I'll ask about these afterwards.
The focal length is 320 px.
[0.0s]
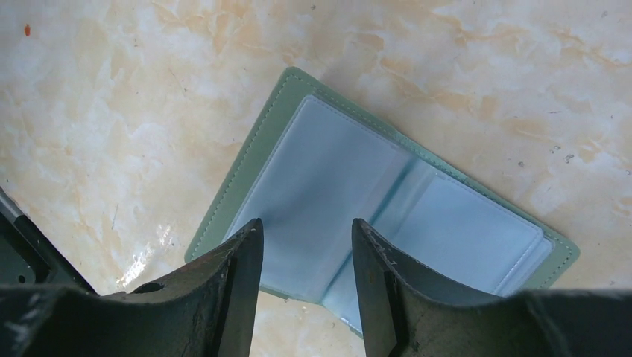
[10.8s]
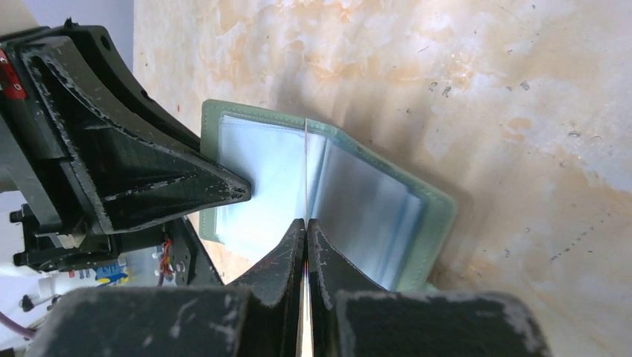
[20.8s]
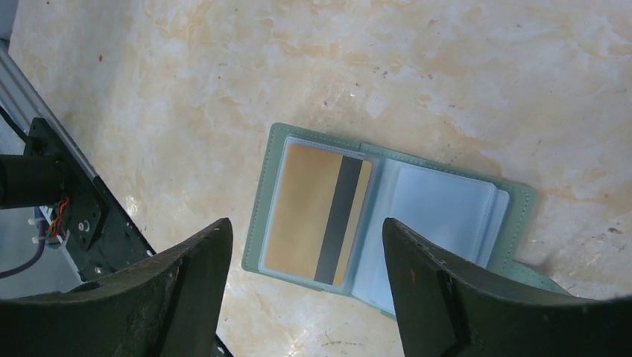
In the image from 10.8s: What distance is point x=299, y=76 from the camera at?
20.2 cm
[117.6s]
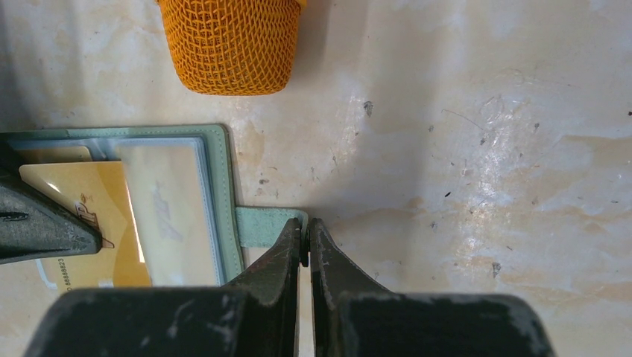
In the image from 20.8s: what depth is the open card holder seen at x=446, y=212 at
18.0 cm
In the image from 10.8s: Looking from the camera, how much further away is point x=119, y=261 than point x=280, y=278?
65.6 cm
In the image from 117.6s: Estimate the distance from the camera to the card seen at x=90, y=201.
17.7 cm
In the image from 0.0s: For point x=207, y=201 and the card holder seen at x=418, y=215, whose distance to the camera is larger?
Point x=207, y=201
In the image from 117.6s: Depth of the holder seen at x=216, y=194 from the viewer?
15.8 cm
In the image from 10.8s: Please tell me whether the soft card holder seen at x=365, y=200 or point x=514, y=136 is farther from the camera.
The soft card holder seen at x=365, y=200
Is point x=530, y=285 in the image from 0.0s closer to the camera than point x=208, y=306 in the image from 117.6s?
No
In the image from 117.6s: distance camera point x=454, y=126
12.2 cm
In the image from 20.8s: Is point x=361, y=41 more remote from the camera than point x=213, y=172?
No
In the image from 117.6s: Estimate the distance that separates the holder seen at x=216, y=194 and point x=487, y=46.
13.0 cm
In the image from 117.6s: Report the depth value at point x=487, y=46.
11.2 cm
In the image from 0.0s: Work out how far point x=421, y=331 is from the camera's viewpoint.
5.6 cm
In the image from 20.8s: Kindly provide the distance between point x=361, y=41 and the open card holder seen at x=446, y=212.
12.2 cm
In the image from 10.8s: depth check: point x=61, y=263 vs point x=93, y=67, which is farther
Point x=61, y=263
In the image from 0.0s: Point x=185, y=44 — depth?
19.0 cm
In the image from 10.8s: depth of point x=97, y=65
16.5 cm
